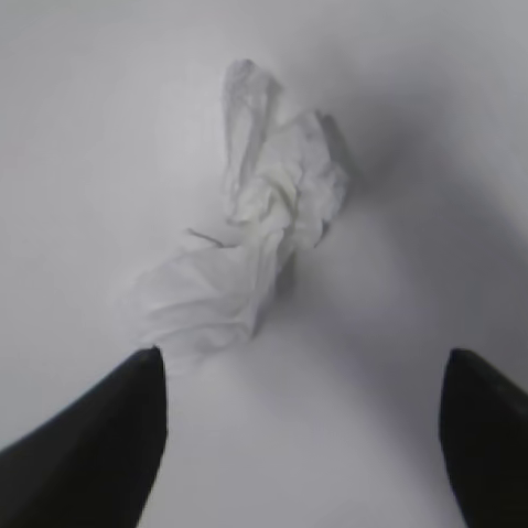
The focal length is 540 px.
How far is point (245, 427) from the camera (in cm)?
21.7
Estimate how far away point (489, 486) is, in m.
0.094
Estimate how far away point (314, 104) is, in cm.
19.6
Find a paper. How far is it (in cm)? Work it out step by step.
Pixel: (198, 302)
Edge pixels: (182, 372), (292, 120)
Size in the image = √((292 - 182)² + (372 - 120)²) = 275 px
Physical size ≈ 10.6 cm
Depth = focal length × physical size / size in the image = 540 × 10.6 / 275 = 20.8 cm
